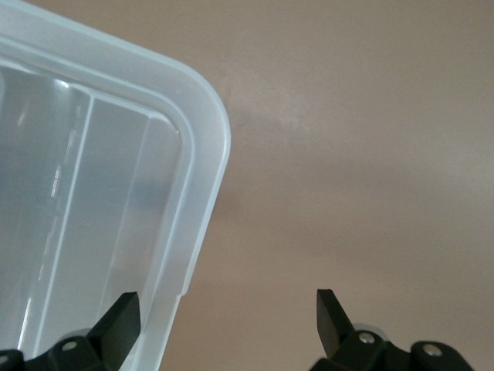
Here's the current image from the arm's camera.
Across and up/down, how far is the lid @ (116, 133) from where the TCP is pointing? The planar move that aligns the end effector with the lid @ (116, 133) is 10.5 centimeters left and 9.5 centimeters up.
Give the along-axis distance from the fingertip plane to the lid @ (116, 133). The approach-axis offset between the TCP and the lid @ (116, 133) is 11.1 centimeters.
